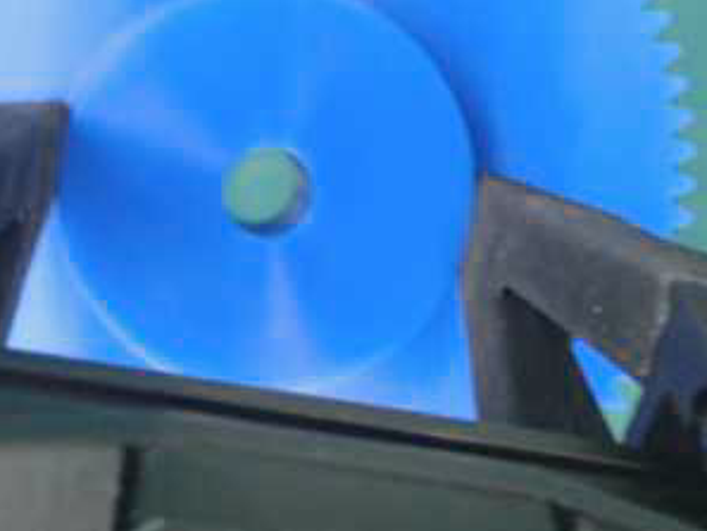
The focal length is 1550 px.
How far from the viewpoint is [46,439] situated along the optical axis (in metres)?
0.104

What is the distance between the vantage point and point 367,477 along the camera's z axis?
0.106 m

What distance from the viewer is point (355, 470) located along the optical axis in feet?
0.349

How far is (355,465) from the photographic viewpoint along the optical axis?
0.107 meters

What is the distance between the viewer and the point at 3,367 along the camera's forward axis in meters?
0.129

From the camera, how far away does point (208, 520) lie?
0.320ft

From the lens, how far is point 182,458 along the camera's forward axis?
104 millimetres

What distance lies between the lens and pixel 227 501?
0.328 feet

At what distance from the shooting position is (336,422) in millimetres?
134
